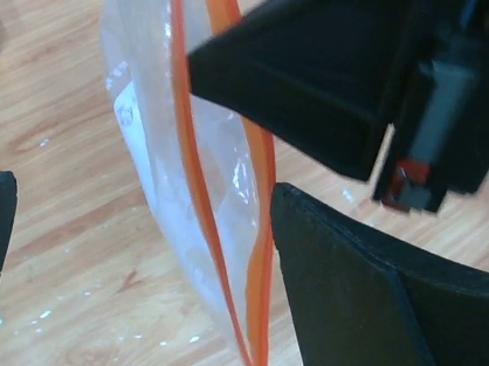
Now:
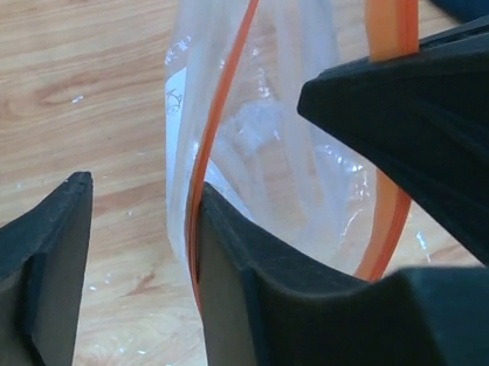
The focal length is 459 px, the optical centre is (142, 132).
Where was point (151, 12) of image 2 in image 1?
[91, 57]
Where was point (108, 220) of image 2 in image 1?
[88, 235]
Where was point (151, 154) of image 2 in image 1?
[113, 175]
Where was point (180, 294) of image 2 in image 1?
[161, 282]
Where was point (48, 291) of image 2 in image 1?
on the gripper
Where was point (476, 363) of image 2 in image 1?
on the gripper
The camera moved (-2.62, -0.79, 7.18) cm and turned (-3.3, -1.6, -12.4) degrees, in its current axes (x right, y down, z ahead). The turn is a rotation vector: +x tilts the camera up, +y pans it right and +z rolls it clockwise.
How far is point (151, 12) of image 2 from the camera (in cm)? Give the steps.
Match in image 1: (91, 57)
Lens distortion: small
Without the rotation = (91, 57) rotated by (3.3, 1.6, 12.4) degrees = (124, 22)
Disparity in x = 124 - 151 = -27 px
Pixels from centre = 124 - 142 = -18 px
Depth = (focal length * move right - pixels from centre * move ahead) / disparity = (459 * (-2.62) - (-18) * 7.18) / (-27) = (-1202.58 - (-129.24)) / (-27) = -1073.34 / (-27) = 39.8 cm
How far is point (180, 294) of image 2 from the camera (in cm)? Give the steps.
Match in image 1: (161, 282)
Lens distortion: small
Without the rotation = (161, 282) rotated by (3.3, 1.6, 12.4) degrees = (144, 255)
Disparity in y = 255 - 294 = -39 px
Pixels from centre = 255 - 132 = 123 px
Depth = (focal length * move down - pixels from centre * move ahead) / disparity = (459 * (-0.79) - 123 * 7.18) / (-39) = (-362.61 - 883.14) / (-39) = -1245.75 / (-39) = 31.9 cm
